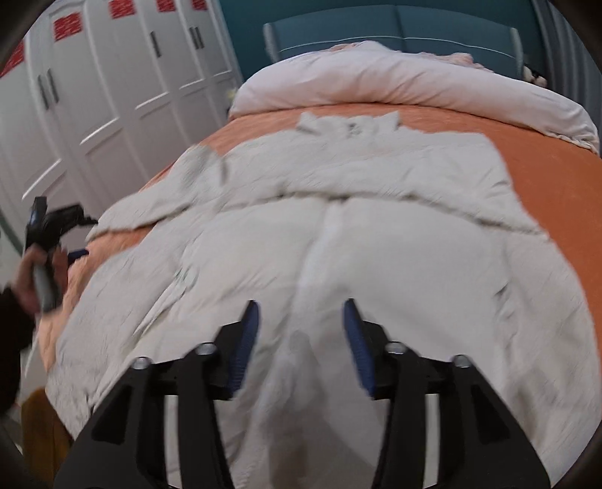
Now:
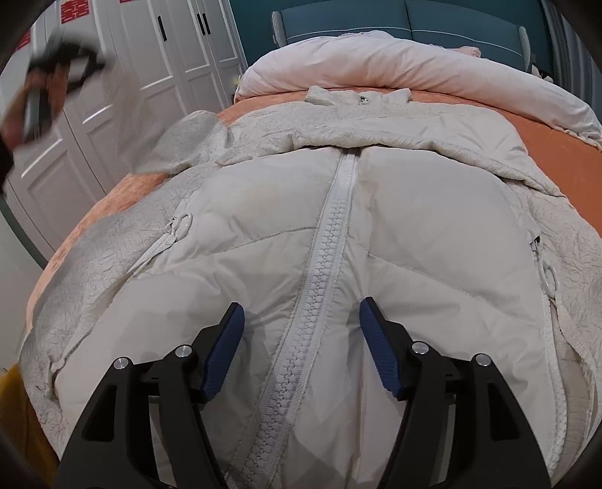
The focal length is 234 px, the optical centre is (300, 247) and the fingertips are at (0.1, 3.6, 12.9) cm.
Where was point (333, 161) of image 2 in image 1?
[319, 212]
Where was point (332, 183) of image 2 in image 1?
[317, 235]
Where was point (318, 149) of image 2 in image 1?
[305, 198]
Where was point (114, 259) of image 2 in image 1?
[132, 304]
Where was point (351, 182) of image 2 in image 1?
[335, 234]
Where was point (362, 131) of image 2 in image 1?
[347, 182]
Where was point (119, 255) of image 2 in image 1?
[136, 301]
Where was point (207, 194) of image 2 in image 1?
[208, 243]
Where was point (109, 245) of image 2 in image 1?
[124, 290]
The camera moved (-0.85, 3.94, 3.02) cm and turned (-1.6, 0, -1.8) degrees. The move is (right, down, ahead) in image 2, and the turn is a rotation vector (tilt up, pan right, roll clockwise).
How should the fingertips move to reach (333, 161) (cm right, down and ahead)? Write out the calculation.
In image 1: (319, 212)
Lens distortion: too large to triangulate
Depth ≈ 19.7 cm
Right of the camera ≈ 2.9 cm
Down from the camera ≈ -7.6 cm
Offset = (right, down, depth) - fingertips = (2.9, -7.6, 19.7) - (0.1, 3.6, 12.9) = (2.8, -11.2, 6.8) cm
If I closed now, would that point be between the fingertips? no
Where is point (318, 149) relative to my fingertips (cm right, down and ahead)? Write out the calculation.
In image 1: (305, 198)
Lens distortion: too large to triangulate
Depth ≈ 22.6 cm
Right of the camera ≈ 1.8 cm
Down from the camera ≈ -10.1 cm
Offset = (right, down, depth) - fingertips = (1.8, -10.1, 22.6) - (0.1, 3.6, 12.9) = (1.7, -13.7, 9.7) cm
If I closed now, would that point be between the fingertips? no
